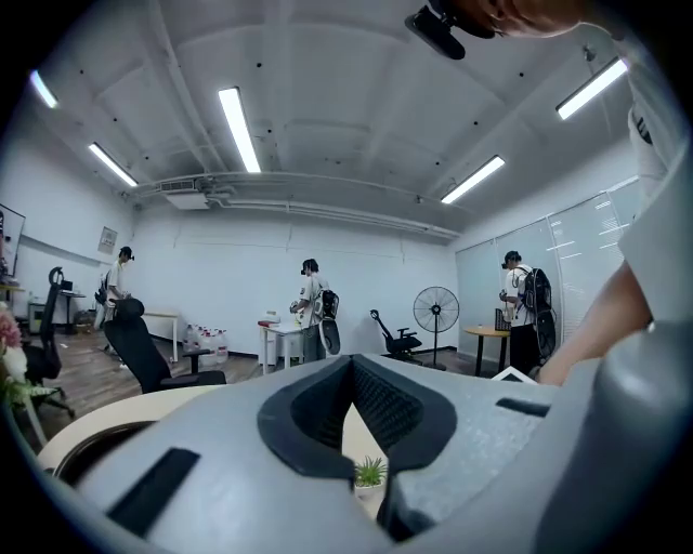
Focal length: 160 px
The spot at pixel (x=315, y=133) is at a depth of 87.4 inches.
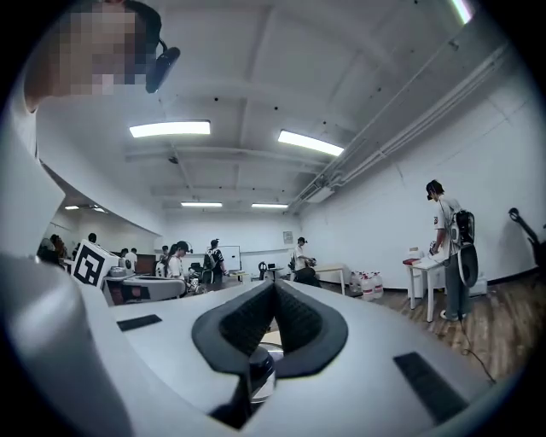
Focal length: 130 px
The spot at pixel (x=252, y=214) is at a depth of 212.6 inches.
